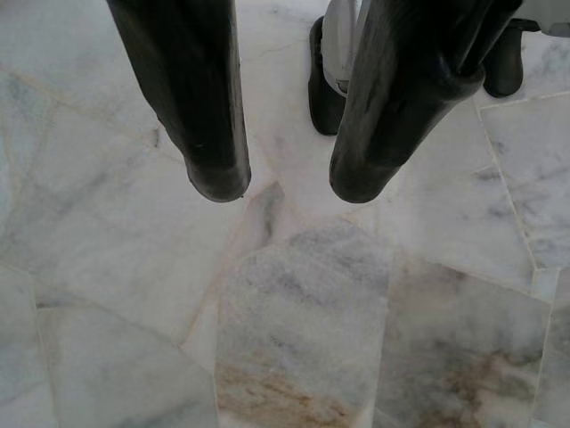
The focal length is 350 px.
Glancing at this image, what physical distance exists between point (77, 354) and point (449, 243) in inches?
28.55

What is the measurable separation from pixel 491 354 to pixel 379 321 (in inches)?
9.05

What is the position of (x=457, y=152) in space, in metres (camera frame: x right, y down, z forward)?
(0.304, -0.108, 0.630)

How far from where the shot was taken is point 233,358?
0.669m

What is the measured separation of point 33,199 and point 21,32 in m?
0.280

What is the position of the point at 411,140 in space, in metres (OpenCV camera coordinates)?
(0.024, -0.014, 0.067)

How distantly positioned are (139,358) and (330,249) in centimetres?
41.6

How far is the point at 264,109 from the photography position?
23.94 inches

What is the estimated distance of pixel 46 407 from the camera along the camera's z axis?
676mm

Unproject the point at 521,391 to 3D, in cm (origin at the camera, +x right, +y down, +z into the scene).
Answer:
(45.9, 35.1, 68.8)

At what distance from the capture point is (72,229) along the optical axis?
2.083 feet

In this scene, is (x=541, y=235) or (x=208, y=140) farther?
(x=541, y=235)

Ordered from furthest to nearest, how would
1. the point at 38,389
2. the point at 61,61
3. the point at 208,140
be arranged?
the point at 38,389 → the point at 61,61 → the point at 208,140

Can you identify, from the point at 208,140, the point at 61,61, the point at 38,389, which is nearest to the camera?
the point at 208,140

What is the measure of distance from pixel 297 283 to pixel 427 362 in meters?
0.297

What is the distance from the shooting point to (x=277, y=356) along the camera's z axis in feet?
2.197

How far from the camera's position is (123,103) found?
1.991 feet

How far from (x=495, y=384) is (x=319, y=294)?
15.49 inches

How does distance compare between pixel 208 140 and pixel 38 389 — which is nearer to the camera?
pixel 208 140

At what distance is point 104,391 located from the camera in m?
0.673

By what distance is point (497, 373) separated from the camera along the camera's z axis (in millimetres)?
682

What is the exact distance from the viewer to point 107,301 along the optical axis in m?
0.652
